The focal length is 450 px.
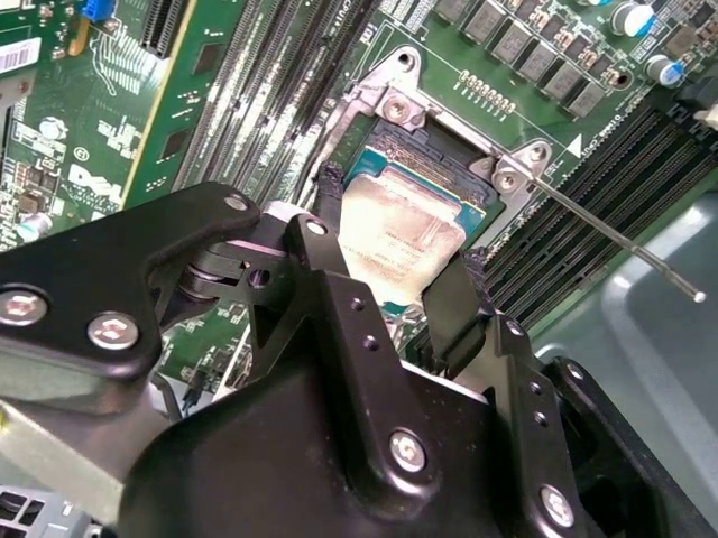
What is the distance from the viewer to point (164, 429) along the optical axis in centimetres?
6.1

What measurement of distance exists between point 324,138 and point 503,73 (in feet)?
0.201

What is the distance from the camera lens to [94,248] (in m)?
0.072

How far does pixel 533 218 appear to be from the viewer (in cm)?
16.9

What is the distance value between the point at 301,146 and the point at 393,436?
0.116 m

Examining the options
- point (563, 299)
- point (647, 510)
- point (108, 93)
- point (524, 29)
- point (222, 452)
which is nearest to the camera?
point (222, 452)

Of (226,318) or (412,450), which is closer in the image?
(412,450)

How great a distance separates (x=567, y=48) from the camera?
0.439 ft

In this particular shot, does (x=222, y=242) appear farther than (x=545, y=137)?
No

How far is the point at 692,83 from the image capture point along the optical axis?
0.429ft

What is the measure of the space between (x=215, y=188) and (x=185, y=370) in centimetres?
15.2

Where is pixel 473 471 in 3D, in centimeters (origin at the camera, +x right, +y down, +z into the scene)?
(1.9, 3.4, 7.3)

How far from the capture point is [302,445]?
2.46 inches

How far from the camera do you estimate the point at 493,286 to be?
187 millimetres

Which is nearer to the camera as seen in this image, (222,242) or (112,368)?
(112,368)

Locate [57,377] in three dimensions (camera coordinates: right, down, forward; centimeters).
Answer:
(-3.8, 1.4, 5.5)

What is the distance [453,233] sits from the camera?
5.70 inches

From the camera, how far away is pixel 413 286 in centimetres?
15.8

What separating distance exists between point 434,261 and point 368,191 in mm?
35

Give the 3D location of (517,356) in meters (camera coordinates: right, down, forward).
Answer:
(0.039, 0.022, 0.109)

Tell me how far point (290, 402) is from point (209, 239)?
4.1 centimetres

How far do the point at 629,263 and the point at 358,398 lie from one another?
0.160 metres

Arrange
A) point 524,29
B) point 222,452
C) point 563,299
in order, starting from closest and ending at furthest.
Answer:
point 222,452 → point 524,29 → point 563,299
